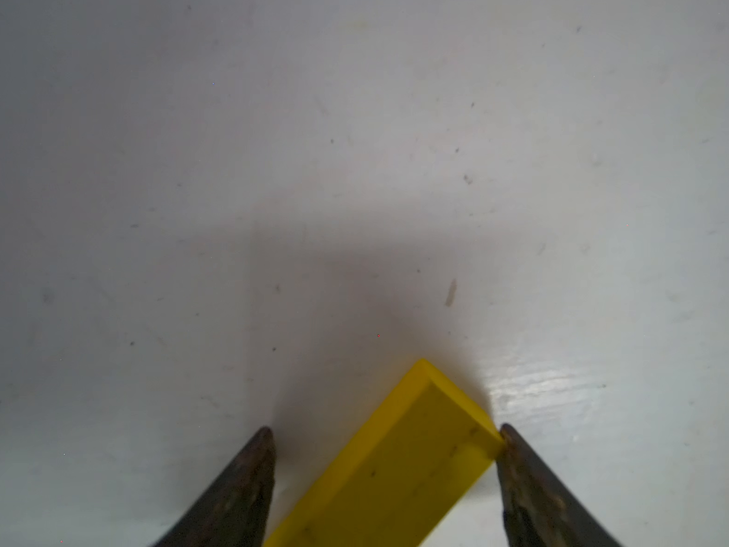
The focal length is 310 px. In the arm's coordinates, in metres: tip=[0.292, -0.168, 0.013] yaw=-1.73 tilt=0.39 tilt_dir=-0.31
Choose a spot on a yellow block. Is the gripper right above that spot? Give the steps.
Yellow block: at (410, 462)
Going straight down, the gripper lands at: (382, 439)
Offset right in the image ≈ 0.007 m
Offset up in the image ≈ 0.003 m
Image right, in the arm's axes = (cos(yaw), sin(yaw)) = (cos(-1.73), sin(-1.73)) = (-0.159, -0.987)
Image up, in the arm's axes = (-sin(yaw), cos(yaw)) = (0.987, -0.159)
Move = offset right * image right + offset up * image up = 0.007 * (-0.159, -0.987) + 0.003 * (0.987, -0.159) = (0.002, -0.007) m
Target = tip + move = (0.292, -0.168) + (0.002, -0.007) = (0.294, -0.175) m
Distance to move = sqrt(0.002^2 + (-0.007)^2) = 0.007 m
Lined up (within 0.02 m)? 0.007 < 0.02, so yes
